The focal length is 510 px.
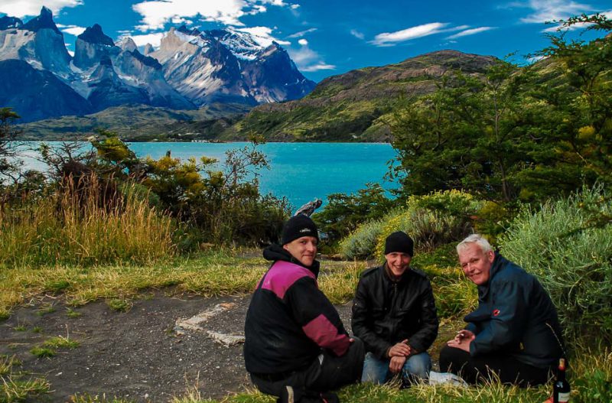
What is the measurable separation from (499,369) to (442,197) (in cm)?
512

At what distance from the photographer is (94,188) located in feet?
30.8

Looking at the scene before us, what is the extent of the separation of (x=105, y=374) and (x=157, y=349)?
0.69 m

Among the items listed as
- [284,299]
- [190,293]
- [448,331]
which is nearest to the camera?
[284,299]

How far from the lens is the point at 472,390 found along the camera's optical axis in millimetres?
3559

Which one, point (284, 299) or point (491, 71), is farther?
point (491, 71)

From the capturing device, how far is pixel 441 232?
933cm

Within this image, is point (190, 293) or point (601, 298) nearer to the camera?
point (601, 298)

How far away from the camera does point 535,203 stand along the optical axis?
22.3 feet

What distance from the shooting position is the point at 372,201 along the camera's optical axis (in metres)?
15.3

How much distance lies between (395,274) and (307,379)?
1.17 meters

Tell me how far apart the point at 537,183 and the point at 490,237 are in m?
0.96

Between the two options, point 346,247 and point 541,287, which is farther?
point 346,247

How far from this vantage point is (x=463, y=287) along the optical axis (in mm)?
5934

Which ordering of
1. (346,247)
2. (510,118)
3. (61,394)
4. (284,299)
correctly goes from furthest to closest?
1. (346,247)
2. (510,118)
3. (61,394)
4. (284,299)

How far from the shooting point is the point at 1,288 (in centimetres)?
663

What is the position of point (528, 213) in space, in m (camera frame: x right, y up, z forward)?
(2.58, -0.14, 5.84)

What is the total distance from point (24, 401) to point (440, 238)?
7268mm

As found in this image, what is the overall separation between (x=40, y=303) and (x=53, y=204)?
340 centimetres

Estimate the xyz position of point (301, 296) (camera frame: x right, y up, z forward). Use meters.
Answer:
(-0.03, -0.61, 3.22)

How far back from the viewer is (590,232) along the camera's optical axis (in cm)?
438

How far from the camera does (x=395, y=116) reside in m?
15.4

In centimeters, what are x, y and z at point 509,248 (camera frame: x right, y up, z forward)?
(215, -50, 534)
